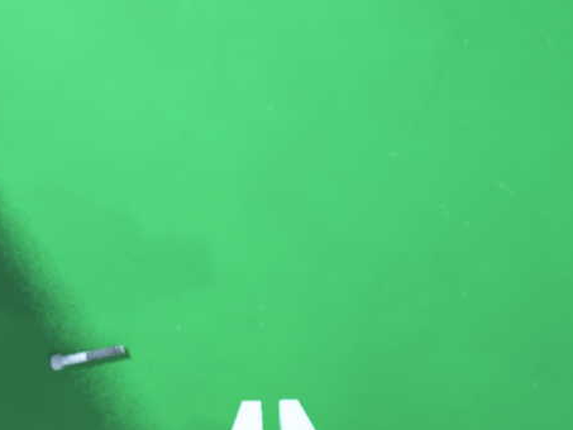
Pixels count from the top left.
* **spatial distance the bolt at [85, 356] to the spot at [37, 371]:** 24 mm
* **depth to the bolt at [85, 356]:** 240 mm
* **range to the spot at [402, 42]:** 251 mm
* **dist the spot at [437, 219] to the spot at [189, 354]:** 122 mm
* **the spot at [426, 297] z distance from camera:** 261 mm
* **the spot at [381, 353] distance from viewpoint:** 260 mm
